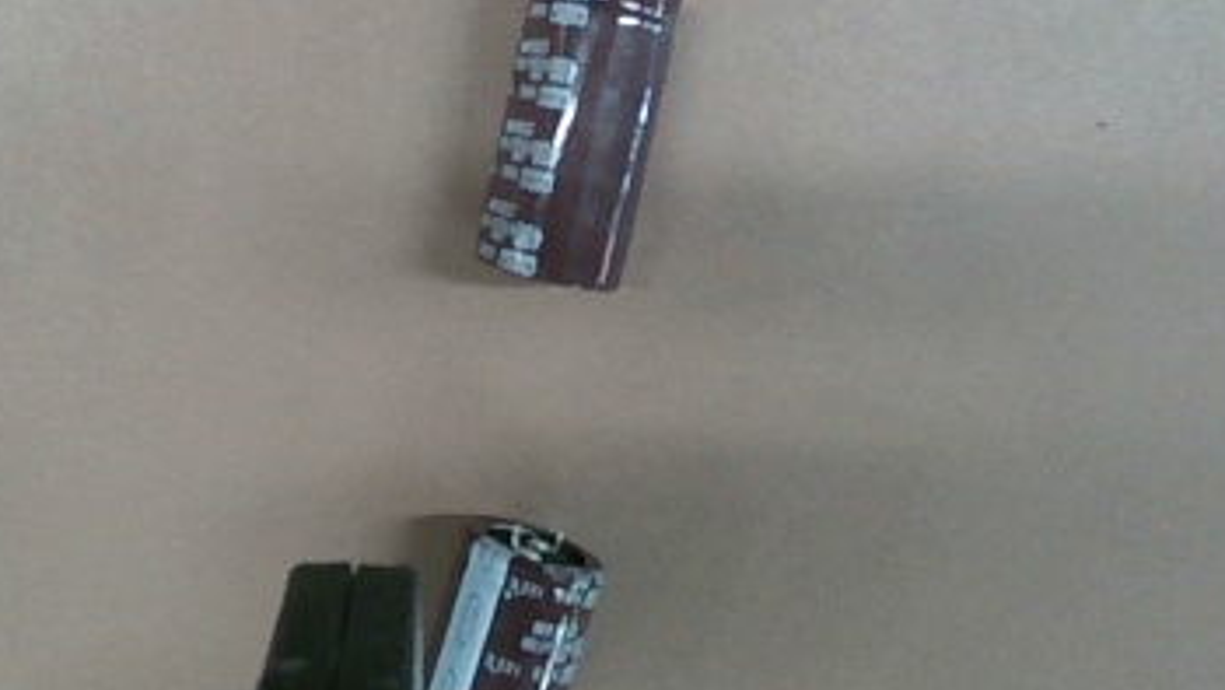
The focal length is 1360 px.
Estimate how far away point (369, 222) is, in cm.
28.7
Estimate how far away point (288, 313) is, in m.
0.287
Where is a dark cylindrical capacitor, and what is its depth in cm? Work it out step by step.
Location: (600, 26)
Endpoints: (504, 111), (648, 141)
Size in the image = √((648 − 504)² + (141 − 111)²) = 147 px
Real size ≈ 2.9 cm
Depth = focal length × real size ÷ size in the image = 1360 × 2.9 ÷ 147 = 26.8 cm
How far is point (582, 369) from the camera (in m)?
0.295
